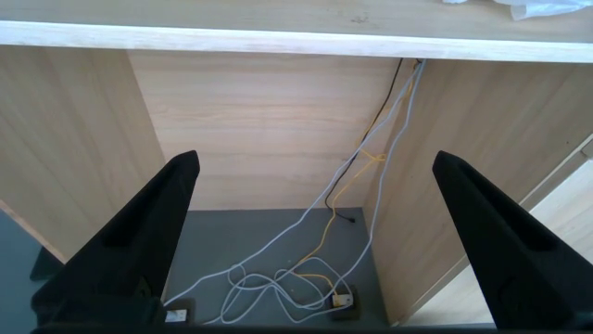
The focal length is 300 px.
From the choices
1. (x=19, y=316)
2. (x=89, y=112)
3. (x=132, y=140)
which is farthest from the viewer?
(x=19, y=316)

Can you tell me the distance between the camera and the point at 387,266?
1037 mm

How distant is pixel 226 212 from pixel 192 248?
7.12 inches

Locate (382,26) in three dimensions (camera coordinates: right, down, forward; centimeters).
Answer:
(7.4, -13.1, 27.0)

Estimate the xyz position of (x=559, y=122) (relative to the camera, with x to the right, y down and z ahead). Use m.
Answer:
(0.374, -0.082, 0.450)

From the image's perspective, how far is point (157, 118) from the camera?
0.890 meters

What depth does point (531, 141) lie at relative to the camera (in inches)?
19.52

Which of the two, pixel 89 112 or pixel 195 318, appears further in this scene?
pixel 195 318

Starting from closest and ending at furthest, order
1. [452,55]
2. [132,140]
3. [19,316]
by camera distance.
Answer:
[452,55]
[132,140]
[19,316]

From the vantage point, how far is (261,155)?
103.0cm

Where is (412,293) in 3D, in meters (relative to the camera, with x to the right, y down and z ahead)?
(0.321, 0.319, 0.877)

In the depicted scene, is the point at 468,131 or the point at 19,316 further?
the point at 19,316

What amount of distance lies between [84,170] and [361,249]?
906 mm

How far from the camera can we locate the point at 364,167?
1.100m

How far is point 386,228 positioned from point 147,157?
76.6 centimetres

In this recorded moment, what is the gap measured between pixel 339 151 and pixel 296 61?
0.354 metres

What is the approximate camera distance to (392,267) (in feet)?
3.292

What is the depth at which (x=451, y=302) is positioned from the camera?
0.813 m

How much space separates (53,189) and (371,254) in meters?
0.967

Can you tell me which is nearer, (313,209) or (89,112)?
(89,112)

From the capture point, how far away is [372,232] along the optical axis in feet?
3.801

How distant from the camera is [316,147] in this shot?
1.021 metres

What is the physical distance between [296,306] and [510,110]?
2.709ft
